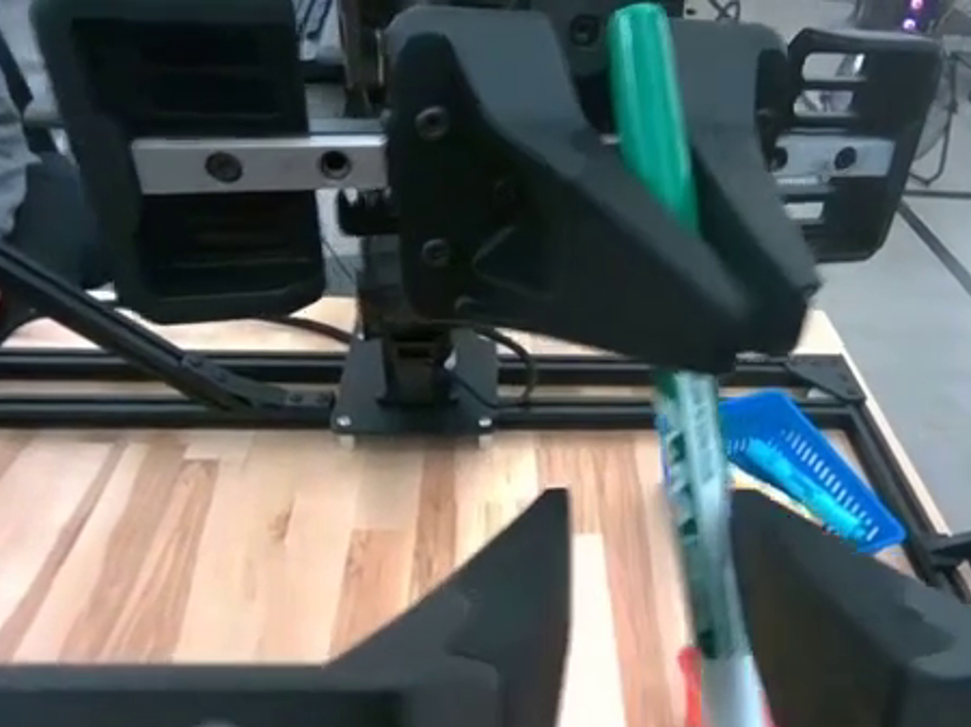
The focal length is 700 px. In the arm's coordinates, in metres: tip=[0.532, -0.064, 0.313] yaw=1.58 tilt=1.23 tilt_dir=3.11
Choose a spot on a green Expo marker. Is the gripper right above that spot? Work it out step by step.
Green Expo marker: at (646, 85)
Where the gripper would land: below the picture
Offset right in the picture ≈ -0.007 m
Offset up in the picture ≈ 0.049 m
Picture right, in the arm's axes = (cos(yaw), sin(yaw)) = (cos(1.58), sin(1.58)) = (-0.009, 1.000)
Picture up, in the arm's axes = (-sin(yaw), cos(yaw)) = (-1.000, -0.009)
Move = offset right × picture right + offset up × picture up = -0.007 × (-0.009, 1.000) + 0.049 × (-1.000, -0.009) = (-0.049, -0.007) m
Goal = tip + move = (0.532, -0.064) + (-0.049, -0.007) = (0.483, -0.071) m
Length of the move = √((-0.049)² + (-0.007)²) = 0.049 m
Lined up (within 0.02 m)? 0.049 ≥ 0.02, so no
